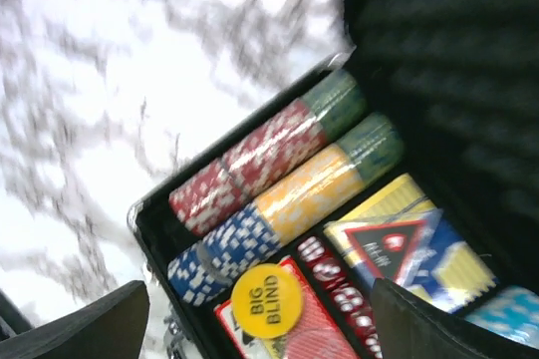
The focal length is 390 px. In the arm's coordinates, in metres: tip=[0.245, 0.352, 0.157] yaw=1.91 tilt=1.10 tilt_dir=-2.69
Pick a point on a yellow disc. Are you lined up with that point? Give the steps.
Yellow disc: pixel (267, 303)
Where the gripper would land, going straight down: (304, 304)
Error right in the picture: about -0.025 m
Error up in the picture: about 0.001 m
Picture right, in the arm's axes = (cos(yaw), sin(yaw)) = (cos(1.91), sin(1.91)) = (-0.333, 0.943)
Picture up, in the arm's axes = (-sin(yaw), cos(yaw)) = (-0.943, -0.333)
Move = error right * picture right + error up * picture up = -0.025 * (-0.333, 0.943) + 0.001 * (-0.943, -0.333) = (0.007, -0.024) m
Goal = tip + move = (0.245, 0.352) + (0.007, -0.024) = (0.252, 0.328) m
Distance to move = sqrt(0.007^2 + (-0.024)^2) = 0.025 m
Lined up (within 0.02 m)? 0.025 >= 0.02, so no
